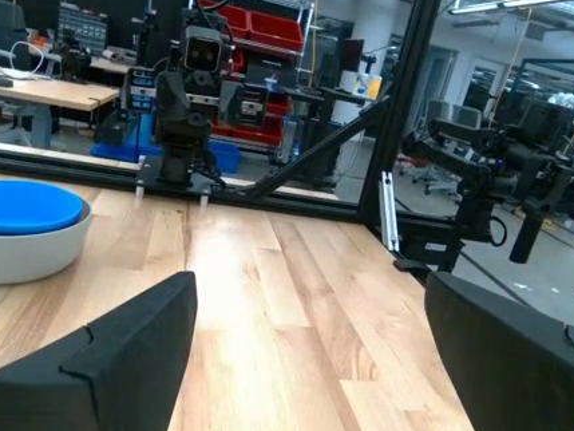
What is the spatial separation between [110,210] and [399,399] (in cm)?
46.5

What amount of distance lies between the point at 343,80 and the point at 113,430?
14.651 ft

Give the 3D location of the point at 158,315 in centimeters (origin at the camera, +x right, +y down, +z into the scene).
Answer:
(-2.4, 1.9, 8.0)

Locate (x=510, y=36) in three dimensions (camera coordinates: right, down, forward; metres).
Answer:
(2.408, -1.930, 4.727)

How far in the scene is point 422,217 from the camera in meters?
0.883

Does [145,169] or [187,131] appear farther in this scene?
[145,169]

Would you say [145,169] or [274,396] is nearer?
[274,396]

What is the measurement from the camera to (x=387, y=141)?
2.545 feet

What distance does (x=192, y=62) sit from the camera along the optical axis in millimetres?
562

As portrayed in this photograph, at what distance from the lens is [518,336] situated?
0.074 meters

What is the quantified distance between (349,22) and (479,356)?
189.32 inches

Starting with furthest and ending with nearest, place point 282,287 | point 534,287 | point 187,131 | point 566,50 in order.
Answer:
1. point 566,50
2. point 534,287
3. point 187,131
4. point 282,287

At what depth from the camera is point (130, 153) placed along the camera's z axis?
2358 millimetres

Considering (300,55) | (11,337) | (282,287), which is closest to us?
(11,337)

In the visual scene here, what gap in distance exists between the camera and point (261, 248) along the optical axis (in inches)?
24.54

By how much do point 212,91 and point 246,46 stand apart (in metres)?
3.930

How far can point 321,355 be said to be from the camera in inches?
16.26

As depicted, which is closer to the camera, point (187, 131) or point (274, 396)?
point (274, 396)

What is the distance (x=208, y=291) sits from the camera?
47.7 centimetres

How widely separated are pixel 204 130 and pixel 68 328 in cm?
41.6

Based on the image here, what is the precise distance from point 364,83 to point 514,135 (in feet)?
11.554

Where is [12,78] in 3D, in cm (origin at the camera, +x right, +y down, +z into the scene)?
(-133.2, -66.5, 205.1)

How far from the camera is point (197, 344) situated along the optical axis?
1.255 feet
